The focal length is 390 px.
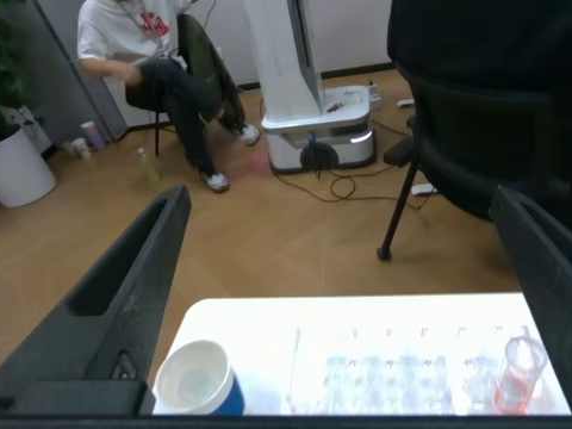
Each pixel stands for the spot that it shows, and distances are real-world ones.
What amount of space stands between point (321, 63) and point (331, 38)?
0.209 meters

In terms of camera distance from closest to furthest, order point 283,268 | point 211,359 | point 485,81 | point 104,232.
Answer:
point 211,359
point 485,81
point 283,268
point 104,232

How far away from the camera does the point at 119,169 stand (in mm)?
2607

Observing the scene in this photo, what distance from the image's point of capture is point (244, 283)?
1.569 metres

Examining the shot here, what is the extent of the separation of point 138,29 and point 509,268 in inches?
78.12

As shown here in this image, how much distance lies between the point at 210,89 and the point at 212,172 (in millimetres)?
453

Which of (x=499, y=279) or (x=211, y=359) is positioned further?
(x=499, y=279)

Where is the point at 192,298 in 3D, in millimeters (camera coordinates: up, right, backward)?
(-337, -372, -1568)

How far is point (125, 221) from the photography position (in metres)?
2.118

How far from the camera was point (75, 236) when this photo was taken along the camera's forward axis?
2110mm

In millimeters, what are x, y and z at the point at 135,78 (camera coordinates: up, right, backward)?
(660, -725, -1897)

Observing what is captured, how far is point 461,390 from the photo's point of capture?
0.378 m

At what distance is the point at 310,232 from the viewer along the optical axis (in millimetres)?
1714

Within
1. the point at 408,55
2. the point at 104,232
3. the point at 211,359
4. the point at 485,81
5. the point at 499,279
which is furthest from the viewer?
the point at 104,232

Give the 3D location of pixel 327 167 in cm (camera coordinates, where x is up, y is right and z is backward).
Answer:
(24.9, 22.1, -202.7)

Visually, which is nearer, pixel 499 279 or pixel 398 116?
pixel 499 279

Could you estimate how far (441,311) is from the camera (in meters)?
0.470

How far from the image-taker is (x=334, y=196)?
1885 millimetres

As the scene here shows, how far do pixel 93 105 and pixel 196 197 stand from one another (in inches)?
50.43

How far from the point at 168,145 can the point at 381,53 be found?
1.773 meters

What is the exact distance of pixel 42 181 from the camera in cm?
252.4

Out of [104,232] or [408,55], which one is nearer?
[408,55]

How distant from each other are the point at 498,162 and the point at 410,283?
0.619 metres
